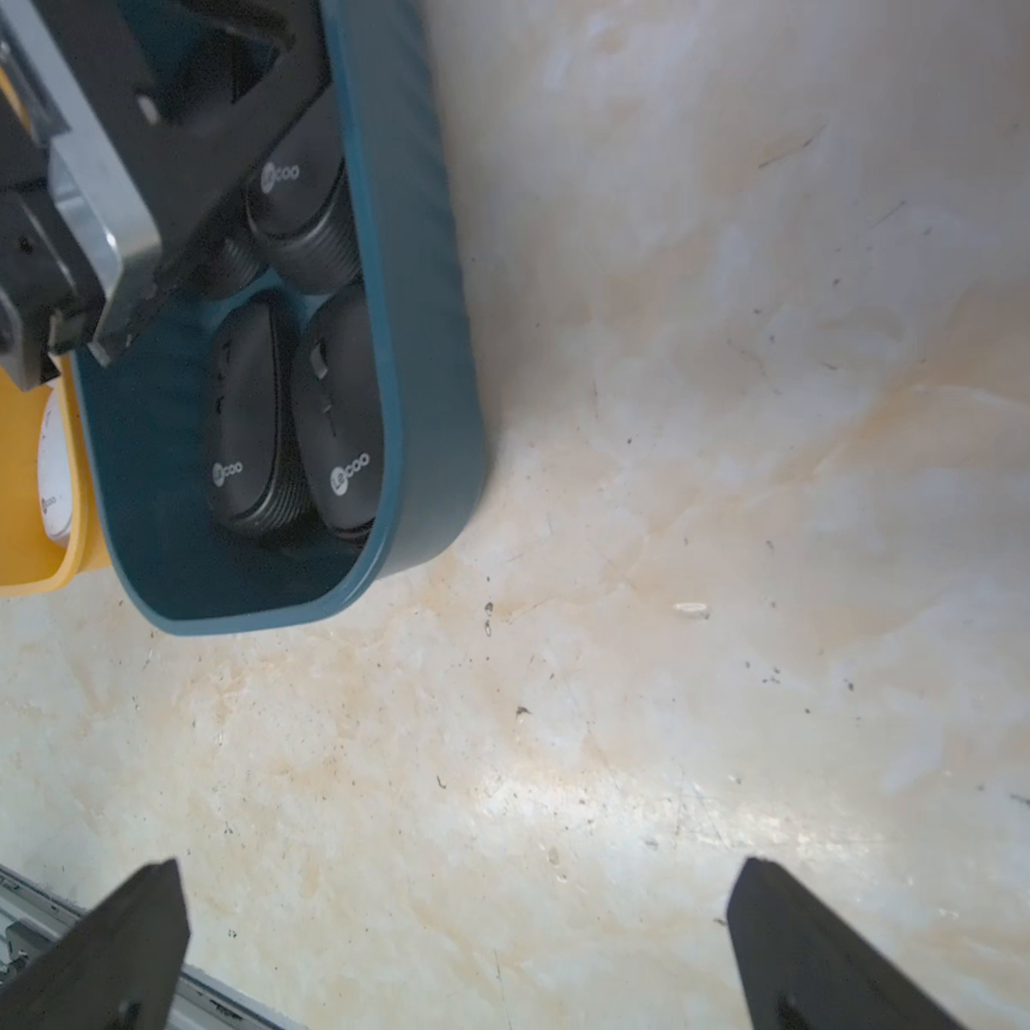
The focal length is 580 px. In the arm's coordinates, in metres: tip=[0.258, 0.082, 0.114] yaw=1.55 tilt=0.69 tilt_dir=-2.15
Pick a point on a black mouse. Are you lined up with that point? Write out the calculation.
Black mouse: pixel (333, 370)
Going straight down, the gripper lands at: (656, 684)
Offset right in the image ~ -0.104 m
Offset up in the image ~ 0.092 m
Image right, in the arm's axes = (cos(yaw), sin(yaw)) = (cos(1.55), sin(1.55)) = (0.021, 1.000)
Image up, in the arm's axes = (-sin(yaw), cos(yaw)) = (-1.000, 0.021)
Move = offset right * image right + offset up * image up = -0.104 * (0.021, 1.000) + 0.092 * (-1.000, 0.021) = (-0.094, -0.102) m
Target = tip + move = (0.258, 0.082) + (-0.094, -0.102) = (0.164, -0.020) m
Distance to move = sqrt((-0.094)**2 + (-0.102)**2) = 0.139 m
Lined up (within 0.02 m)? 0.139 >= 0.02, so no
